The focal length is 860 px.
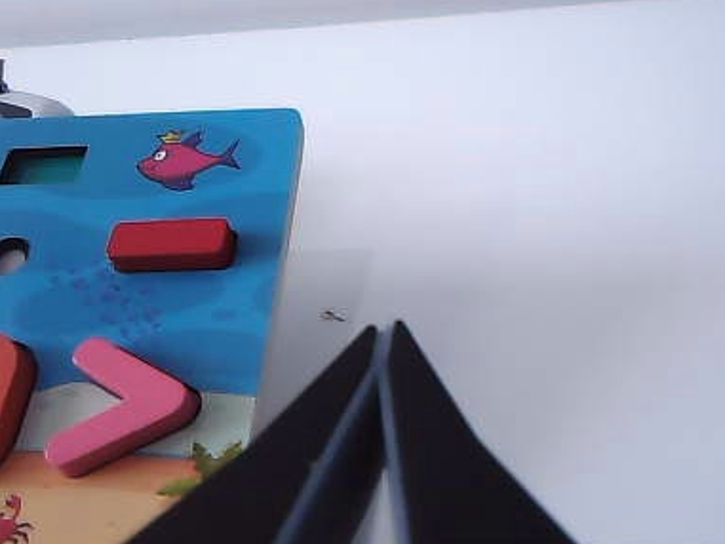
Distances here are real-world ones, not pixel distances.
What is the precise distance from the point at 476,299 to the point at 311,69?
0.23m

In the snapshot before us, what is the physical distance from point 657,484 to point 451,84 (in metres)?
0.27

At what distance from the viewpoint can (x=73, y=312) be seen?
0.24m

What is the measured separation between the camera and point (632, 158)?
0.37 metres

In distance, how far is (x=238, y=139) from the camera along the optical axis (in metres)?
0.27

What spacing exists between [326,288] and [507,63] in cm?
20.7

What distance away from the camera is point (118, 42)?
1.871 feet

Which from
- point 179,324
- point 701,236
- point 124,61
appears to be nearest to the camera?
point 179,324

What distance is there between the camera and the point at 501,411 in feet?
0.86

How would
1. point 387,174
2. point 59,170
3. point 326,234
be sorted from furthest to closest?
point 387,174 → point 326,234 → point 59,170

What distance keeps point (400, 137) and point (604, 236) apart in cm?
12.5

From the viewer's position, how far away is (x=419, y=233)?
13.58 inches

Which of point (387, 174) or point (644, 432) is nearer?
point (644, 432)

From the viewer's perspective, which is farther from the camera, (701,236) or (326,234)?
(326,234)

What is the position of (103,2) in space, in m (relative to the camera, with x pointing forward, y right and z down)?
(0.585, -0.173, -0.181)

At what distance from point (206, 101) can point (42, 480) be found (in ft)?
0.96

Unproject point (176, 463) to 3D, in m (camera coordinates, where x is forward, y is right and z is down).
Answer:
(0.217, -0.044, 0.045)

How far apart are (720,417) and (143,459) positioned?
159mm

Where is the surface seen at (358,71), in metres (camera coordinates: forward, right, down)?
(0.481, -0.002, -0.113)

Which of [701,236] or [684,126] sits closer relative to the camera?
[701,236]

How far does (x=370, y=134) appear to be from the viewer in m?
0.42

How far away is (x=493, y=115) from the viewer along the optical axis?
419mm

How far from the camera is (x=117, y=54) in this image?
55.4 centimetres
